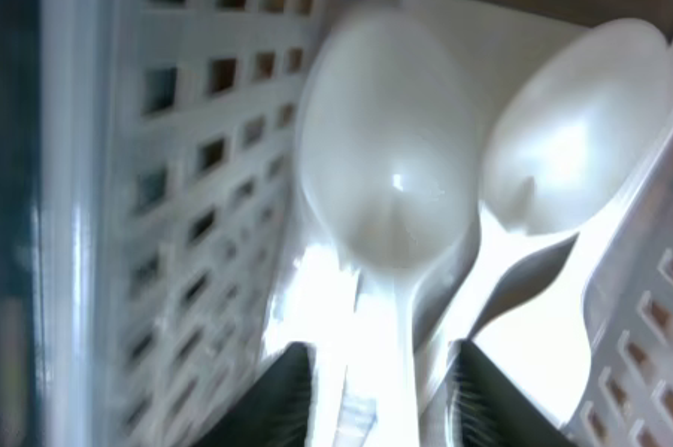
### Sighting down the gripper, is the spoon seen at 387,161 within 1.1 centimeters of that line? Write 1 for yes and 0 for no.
0

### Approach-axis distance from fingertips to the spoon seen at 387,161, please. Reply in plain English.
Something like 5.3 centimeters.

